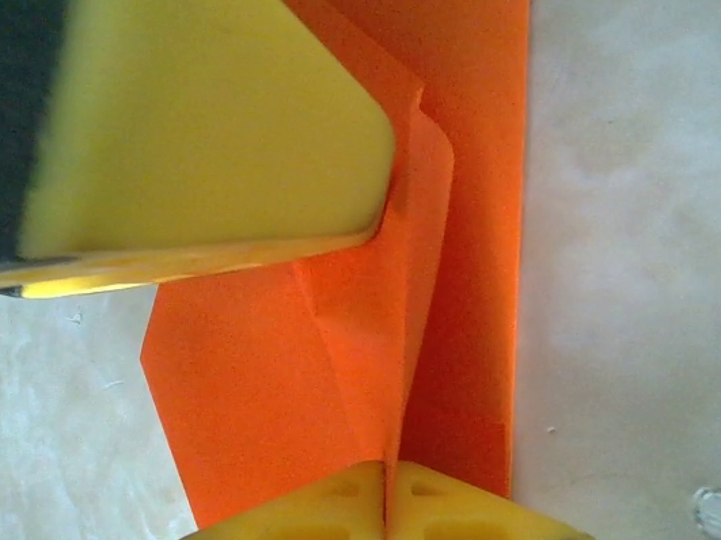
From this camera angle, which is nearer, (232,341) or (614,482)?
(614,482)

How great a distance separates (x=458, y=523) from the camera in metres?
0.07

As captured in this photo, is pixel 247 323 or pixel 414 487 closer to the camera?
pixel 414 487

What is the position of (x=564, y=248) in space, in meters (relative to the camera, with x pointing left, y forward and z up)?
(-0.032, 0.084, 0.003)

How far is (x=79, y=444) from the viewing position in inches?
6.53

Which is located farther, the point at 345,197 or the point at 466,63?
the point at 466,63

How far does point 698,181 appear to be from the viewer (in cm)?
7.3

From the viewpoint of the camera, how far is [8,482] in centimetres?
19.2

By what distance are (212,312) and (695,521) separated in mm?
106

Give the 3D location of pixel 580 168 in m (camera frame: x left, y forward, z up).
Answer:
(-0.035, 0.084, 0.016)

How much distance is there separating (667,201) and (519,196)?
0.02 metres

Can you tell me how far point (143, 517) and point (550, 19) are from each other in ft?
0.49

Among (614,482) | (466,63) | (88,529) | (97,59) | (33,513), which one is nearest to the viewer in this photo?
(97,59)

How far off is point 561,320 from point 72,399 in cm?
15.6

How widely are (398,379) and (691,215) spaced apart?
0.05 meters

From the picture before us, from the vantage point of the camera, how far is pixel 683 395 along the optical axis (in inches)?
2.77

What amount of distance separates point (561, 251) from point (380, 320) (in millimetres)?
34

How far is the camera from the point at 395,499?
74 millimetres

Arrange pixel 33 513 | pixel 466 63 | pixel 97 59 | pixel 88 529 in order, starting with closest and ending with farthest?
pixel 97 59 → pixel 466 63 → pixel 88 529 → pixel 33 513

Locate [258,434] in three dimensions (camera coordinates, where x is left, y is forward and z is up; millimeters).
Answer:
(22, 117, -36)

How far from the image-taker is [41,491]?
0.579ft

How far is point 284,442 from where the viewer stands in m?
0.11

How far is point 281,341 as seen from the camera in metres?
0.12
